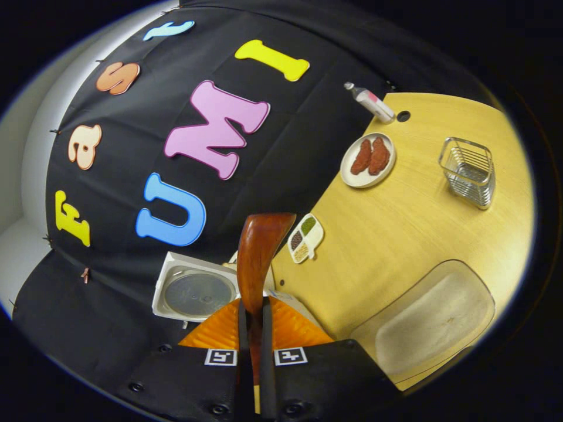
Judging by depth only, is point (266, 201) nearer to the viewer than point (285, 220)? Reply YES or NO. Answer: NO
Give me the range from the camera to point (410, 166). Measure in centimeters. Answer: 37.2
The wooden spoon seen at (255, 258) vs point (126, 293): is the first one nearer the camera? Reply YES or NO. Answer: YES
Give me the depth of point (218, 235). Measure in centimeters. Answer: 77.5
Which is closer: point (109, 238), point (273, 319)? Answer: point (273, 319)
